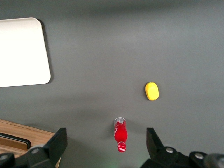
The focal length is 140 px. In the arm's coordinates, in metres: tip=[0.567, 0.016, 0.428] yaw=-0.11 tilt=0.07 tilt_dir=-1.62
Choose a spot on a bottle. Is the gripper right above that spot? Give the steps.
Bottle: at (120, 135)
Spot straight below the gripper: (111, 76)
Gap right in the image ≈ 0.029 m
Gap up in the image ≈ -0.200 m
Image right, in the arm's axes = (cos(yaw), sin(yaw)) = (cos(-0.11), sin(-0.11)) = (0.994, -0.110)
Image up, in the arm's axes = (-sin(yaw), cos(yaw)) = (0.110, 0.994)
Move = gap right × image right + gap up × image up = 0.029 × (0.994, -0.110) + (-0.200) × (0.110, 0.994) = (0.007, -0.202) m
New position = tip + move = (0.567, 0.016) + (0.007, -0.202) = (0.574, -0.186) m
Distance to move = √(0.007² + (-0.202)²) = 0.202 m
Lined up (within 0.02 m)? 0.202 ≥ 0.02, so no
